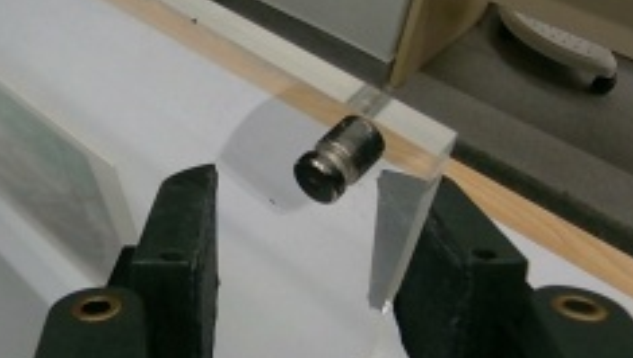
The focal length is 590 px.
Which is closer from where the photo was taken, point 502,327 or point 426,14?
point 502,327

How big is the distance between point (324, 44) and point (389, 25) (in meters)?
0.200

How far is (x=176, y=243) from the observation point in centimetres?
7.7

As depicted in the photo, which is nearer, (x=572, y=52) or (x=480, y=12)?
(x=572, y=52)

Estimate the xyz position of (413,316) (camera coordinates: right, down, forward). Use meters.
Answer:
(0.015, 0.021, 0.094)

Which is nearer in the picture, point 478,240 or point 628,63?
point 478,240

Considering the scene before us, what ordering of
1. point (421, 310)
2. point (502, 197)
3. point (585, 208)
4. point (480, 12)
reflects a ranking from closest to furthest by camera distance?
point (421, 310), point (502, 197), point (585, 208), point (480, 12)

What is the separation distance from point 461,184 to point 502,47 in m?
1.584

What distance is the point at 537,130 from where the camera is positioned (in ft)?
5.258

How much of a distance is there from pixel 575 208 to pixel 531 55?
67.0 cm

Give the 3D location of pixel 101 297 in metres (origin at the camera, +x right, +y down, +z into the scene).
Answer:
(-0.026, 0.014, 0.068)

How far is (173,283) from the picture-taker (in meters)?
0.073

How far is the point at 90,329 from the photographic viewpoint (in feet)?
0.205

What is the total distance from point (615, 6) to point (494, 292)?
135.9 cm

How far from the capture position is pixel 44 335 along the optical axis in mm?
61

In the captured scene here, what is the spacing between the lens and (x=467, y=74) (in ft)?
5.772

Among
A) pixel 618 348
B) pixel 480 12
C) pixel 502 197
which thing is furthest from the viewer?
pixel 480 12

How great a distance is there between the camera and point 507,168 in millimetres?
1466

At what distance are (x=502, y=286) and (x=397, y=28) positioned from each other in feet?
4.982

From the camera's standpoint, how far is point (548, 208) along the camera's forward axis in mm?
1387

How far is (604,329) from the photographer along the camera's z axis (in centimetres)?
6.9

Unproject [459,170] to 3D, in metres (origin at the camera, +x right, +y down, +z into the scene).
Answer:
(0.109, -0.006, 0.467)

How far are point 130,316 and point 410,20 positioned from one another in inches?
59.70
